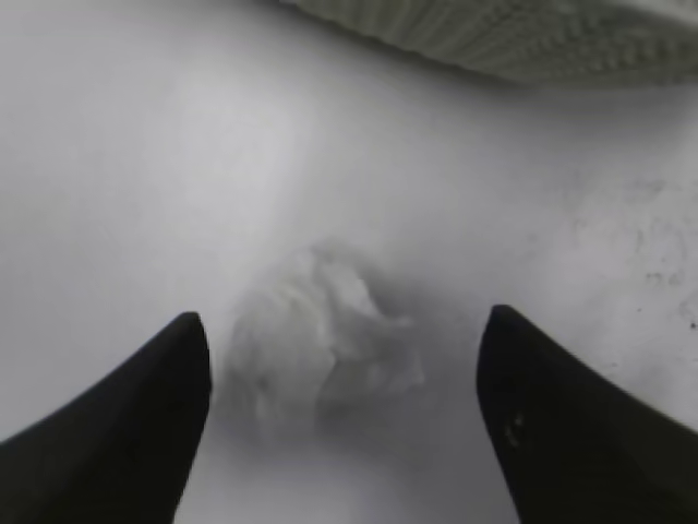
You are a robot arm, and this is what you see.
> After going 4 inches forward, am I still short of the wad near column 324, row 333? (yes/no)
No
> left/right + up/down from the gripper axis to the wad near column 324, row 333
Left 0.2 inches, down 0.9 inches
